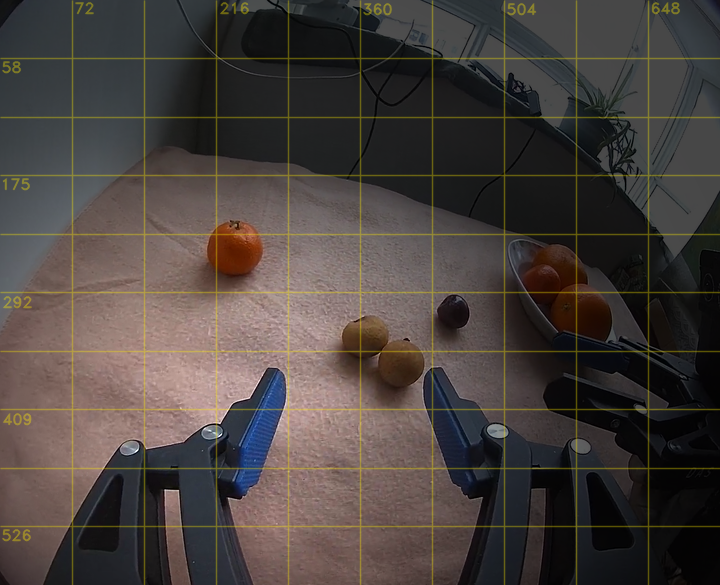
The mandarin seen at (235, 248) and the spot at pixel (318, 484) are 0.138 m apart.
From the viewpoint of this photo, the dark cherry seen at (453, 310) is 0.206 m away.
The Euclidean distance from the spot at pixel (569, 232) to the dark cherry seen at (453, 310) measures 0.611 m.
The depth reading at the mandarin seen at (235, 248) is 0.167 m.
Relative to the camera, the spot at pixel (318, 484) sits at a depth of 0.112 m.
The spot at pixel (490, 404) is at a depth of 0.172 m.
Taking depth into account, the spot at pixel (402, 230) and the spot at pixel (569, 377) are 0.210 m apart.
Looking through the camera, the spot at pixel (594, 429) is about 0.179 m away.
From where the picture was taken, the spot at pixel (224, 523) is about 0.042 m away.
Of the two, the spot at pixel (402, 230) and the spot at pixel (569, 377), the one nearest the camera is the spot at pixel (569, 377).
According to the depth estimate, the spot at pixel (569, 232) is 0.587 m from the camera.
